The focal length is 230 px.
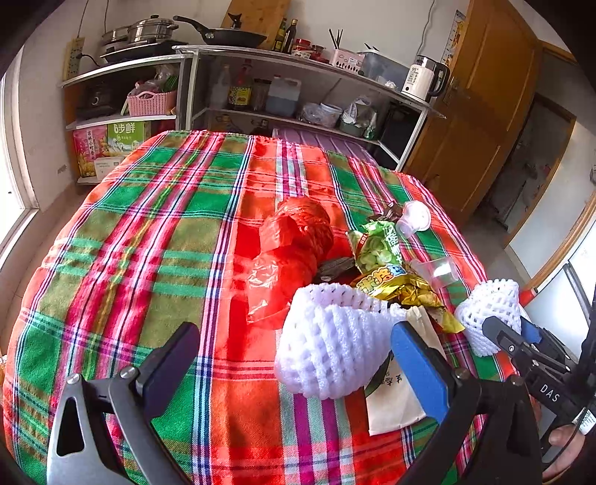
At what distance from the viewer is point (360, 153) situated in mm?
1091

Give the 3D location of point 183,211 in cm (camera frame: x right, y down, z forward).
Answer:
(-11.2, -4.6, 20.9)

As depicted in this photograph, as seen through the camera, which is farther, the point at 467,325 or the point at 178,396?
the point at 467,325

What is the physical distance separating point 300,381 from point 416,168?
133.6 cm

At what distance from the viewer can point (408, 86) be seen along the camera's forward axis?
70.0 cm

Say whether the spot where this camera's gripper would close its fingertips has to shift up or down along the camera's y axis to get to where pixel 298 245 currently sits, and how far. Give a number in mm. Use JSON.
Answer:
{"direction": "up", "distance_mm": 42}

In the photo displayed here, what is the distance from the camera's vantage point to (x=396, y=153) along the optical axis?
1.05 m

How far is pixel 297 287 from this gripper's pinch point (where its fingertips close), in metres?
0.02

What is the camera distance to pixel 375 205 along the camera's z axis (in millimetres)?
317

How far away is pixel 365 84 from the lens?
73.5cm

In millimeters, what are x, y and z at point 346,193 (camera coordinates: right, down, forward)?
(75, -91, 318)

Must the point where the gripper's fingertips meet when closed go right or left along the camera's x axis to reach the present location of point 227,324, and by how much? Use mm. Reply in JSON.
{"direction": "left", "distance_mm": 45}

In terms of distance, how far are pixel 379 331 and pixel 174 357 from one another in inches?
3.90

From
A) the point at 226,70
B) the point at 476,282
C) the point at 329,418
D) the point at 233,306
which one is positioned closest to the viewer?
the point at 329,418

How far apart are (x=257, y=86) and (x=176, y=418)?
4.130 feet

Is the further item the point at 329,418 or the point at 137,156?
the point at 137,156

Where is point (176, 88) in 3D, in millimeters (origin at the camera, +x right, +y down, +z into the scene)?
(-466, -661, 631)

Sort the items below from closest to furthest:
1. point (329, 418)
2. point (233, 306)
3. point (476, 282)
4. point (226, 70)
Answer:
point (329, 418) < point (233, 306) < point (476, 282) < point (226, 70)

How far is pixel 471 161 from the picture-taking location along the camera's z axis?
103.4cm

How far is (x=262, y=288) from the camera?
131 millimetres

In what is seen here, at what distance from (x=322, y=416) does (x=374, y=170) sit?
0.42 metres

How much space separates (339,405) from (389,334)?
0.187 ft

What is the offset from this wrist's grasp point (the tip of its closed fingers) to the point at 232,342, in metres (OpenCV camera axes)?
(-0.040, 0.021, 0.008)

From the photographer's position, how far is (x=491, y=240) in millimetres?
1794

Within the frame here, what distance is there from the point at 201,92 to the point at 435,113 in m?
1.07

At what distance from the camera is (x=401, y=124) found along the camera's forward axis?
103.5 cm

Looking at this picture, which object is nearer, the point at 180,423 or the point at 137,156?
the point at 180,423
